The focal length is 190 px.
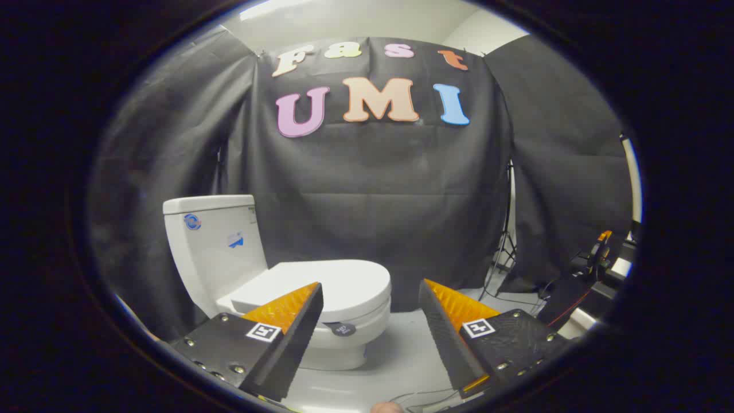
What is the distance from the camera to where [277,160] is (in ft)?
2.62

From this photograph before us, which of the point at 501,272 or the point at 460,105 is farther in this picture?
the point at 501,272

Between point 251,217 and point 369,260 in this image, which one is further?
point 369,260

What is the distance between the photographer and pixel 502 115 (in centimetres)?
75.6

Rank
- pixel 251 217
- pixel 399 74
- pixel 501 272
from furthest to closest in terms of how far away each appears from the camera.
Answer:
1. pixel 501 272
2. pixel 399 74
3. pixel 251 217

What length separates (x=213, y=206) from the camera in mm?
380

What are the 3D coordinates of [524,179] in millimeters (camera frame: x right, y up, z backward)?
(853, 220, -780)

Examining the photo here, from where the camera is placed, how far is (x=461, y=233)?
0.83 metres

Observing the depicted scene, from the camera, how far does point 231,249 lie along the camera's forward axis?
44.7cm

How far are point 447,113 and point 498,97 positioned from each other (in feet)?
1.55

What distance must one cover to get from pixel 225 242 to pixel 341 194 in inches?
20.44

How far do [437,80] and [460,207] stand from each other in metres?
0.82

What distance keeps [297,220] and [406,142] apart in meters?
0.65

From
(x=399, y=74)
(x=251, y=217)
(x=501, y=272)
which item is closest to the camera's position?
(x=251, y=217)

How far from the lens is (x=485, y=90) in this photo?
2.324 ft

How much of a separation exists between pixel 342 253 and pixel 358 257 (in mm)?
72

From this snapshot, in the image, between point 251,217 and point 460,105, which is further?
point 460,105

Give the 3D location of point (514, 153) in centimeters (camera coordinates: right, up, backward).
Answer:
(82.0, 39.9, -79.6)

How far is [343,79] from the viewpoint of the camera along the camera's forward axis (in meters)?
0.76

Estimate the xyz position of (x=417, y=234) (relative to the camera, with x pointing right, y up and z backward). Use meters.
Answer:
(0.200, -0.103, -0.810)

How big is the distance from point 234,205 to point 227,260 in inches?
7.83

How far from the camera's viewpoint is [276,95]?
2.574 ft

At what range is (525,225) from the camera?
79.1 centimetres
